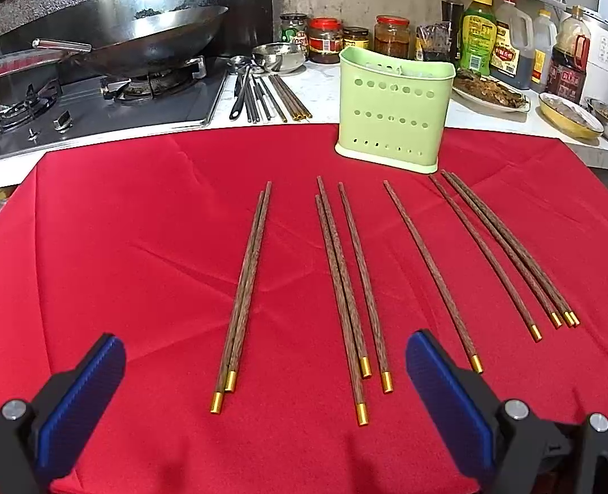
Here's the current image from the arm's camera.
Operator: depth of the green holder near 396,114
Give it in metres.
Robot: 0.394 metres
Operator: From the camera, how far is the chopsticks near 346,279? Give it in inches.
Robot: 12.0 inches
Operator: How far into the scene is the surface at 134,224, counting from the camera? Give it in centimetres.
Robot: 35.8 centimetres
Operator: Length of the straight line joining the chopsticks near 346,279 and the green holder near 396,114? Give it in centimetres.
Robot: 22.2 centimetres
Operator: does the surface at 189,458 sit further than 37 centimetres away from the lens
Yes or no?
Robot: no
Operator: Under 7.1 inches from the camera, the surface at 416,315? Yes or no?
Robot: no
